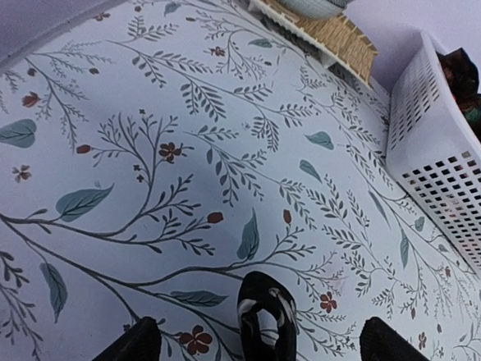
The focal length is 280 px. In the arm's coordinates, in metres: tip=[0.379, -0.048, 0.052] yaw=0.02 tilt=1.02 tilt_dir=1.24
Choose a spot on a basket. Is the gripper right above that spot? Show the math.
Basket: pixel (438, 162)
Going straight down, the gripper lands at: (214, 331)
Error right in the picture ~ 0.166 m
Error up in the picture ~ 0.123 m
Picture right, in the arm's axes = (cos(yaw), sin(yaw)) = (cos(0.02), sin(0.02)) = (1.000, 0.020)
Picture up, in the arm's axes = (-sin(yaw), cos(yaw)) = (-0.020, 1.000)
Move = error right * picture right + error up * picture up = 0.166 * (1.000, 0.020) + 0.123 * (-0.020, 1.000) = (0.164, 0.126) m
Goal = tip + move = (0.379, -0.048) + (0.164, 0.126) = (0.543, 0.078) m
Distance to move = sqrt(0.164**2 + 0.126**2) = 0.207 m
Lined up (within 0.02 m)? 0.207 >= 0.02, so no
